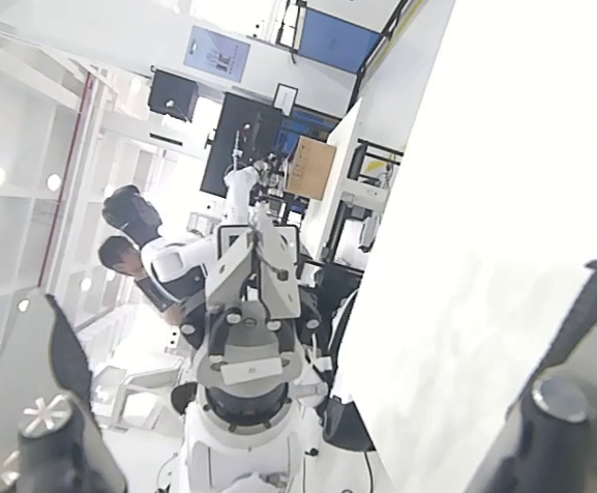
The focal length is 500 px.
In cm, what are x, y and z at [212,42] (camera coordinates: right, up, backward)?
(-80.4, 197.7, -469.9)

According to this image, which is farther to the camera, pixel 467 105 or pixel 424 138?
pixel 424 138

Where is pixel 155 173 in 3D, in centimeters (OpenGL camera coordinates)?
(-161.9, 83.9, -554.8)

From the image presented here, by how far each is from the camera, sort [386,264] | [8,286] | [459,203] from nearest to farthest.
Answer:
[459,203], [386,264], [8,286]

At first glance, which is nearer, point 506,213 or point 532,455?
point 532,455

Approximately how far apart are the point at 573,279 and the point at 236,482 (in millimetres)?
290

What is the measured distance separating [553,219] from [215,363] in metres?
0.227

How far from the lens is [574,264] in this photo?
10.10 inches

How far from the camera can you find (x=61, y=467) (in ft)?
0.237

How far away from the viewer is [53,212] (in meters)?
5.756

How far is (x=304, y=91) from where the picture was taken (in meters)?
4.857

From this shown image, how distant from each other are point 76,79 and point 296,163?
4740 millimetres

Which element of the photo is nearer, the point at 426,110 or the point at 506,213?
the point at 506,213

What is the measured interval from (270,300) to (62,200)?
6087 mm

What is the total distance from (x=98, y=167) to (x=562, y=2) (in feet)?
19.702

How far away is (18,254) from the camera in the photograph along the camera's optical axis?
5.089 m

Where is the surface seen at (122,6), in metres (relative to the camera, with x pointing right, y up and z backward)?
(-1.629, 2.249, -4.553)

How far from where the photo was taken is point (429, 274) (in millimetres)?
465

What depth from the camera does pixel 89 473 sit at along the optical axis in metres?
0.074

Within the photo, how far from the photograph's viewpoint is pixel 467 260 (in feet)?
1.282

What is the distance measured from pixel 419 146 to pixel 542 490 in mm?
611

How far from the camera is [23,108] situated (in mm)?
5208

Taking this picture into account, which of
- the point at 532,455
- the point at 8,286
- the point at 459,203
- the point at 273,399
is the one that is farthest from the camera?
the point at 8,286
